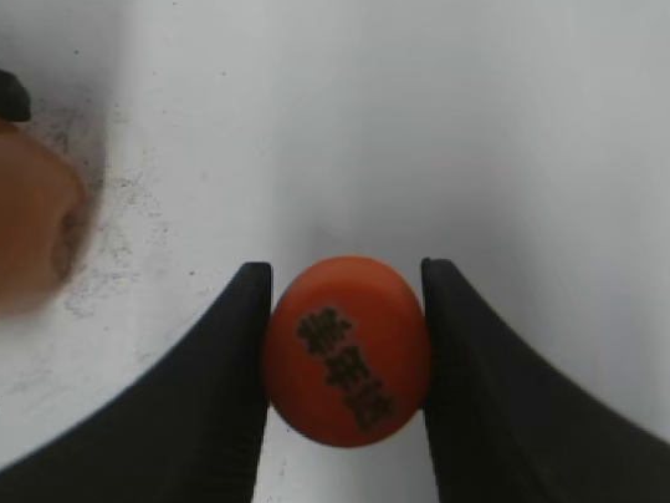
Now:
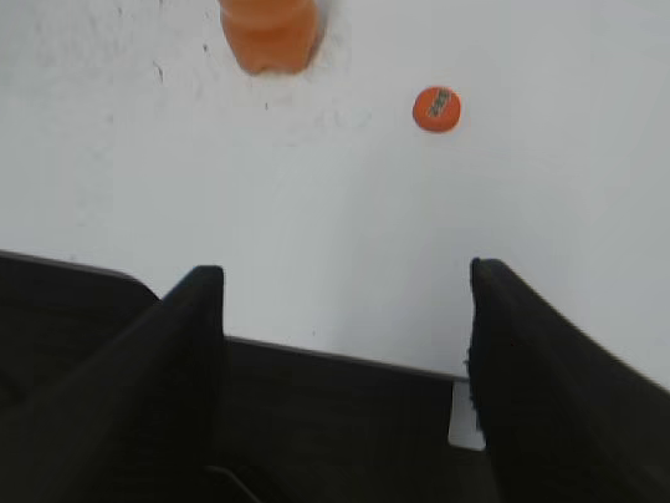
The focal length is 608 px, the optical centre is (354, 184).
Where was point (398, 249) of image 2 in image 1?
out of view
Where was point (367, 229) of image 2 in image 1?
out of view
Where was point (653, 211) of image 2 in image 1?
out of view
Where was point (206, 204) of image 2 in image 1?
out of view
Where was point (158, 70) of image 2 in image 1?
out of view
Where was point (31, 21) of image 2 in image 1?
out of view
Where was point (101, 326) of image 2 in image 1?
out of view
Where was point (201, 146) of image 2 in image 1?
out of view
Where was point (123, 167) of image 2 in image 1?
out of view
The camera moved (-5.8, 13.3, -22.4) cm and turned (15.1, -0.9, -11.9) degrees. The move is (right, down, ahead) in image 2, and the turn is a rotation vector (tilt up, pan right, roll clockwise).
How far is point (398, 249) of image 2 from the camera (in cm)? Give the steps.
Match in image 1: out of view, so can't triangulate
Depth by eye ≈ 33.8 cm
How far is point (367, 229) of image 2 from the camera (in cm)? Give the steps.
Match in image 1: out of view, so can't triangulate
Depth by eye ≈ 34.3 cm
